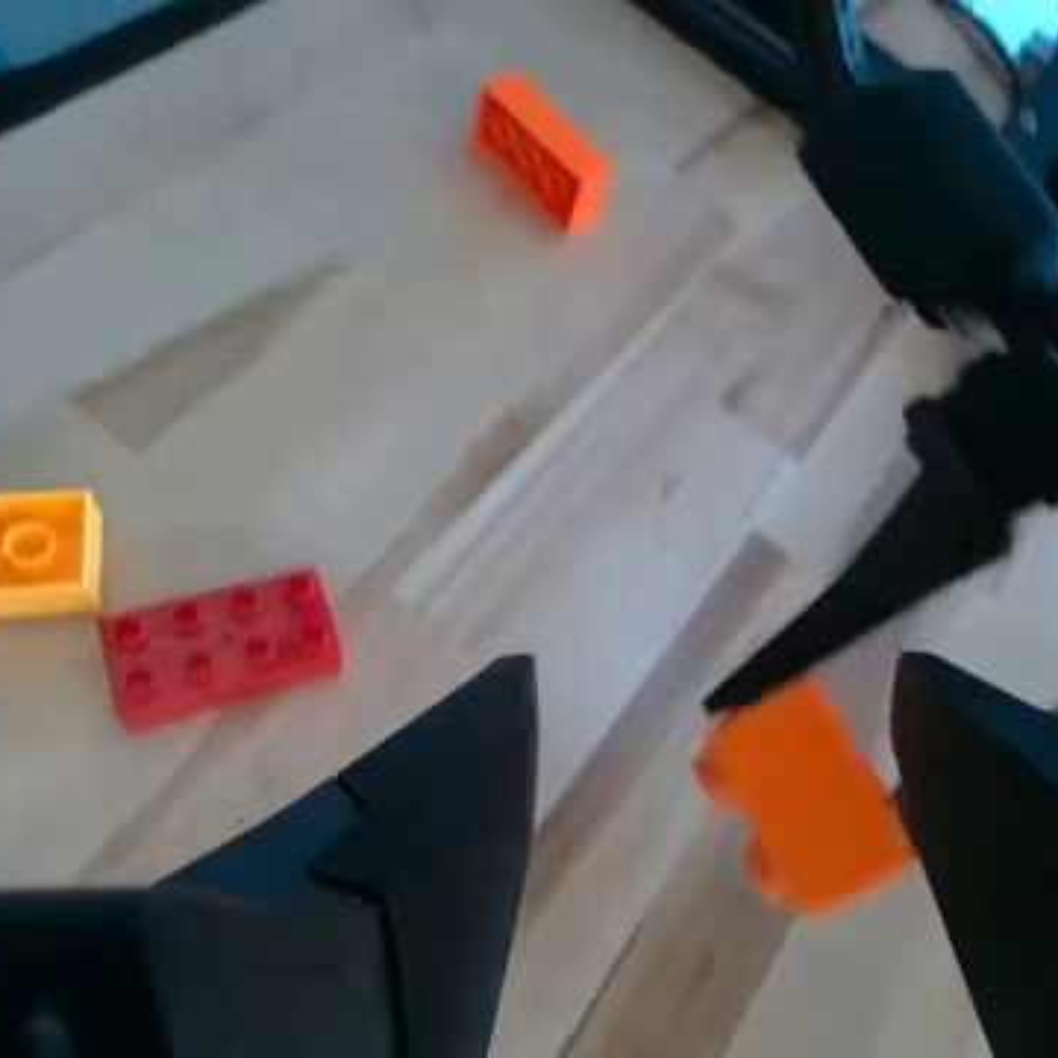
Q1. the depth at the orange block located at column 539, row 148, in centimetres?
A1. I'd estimate 40.0 centimetres.

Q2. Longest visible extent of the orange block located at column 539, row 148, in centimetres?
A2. close to 7.0 centimetres

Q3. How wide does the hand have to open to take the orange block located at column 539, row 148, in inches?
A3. Close to 1.3 inches.

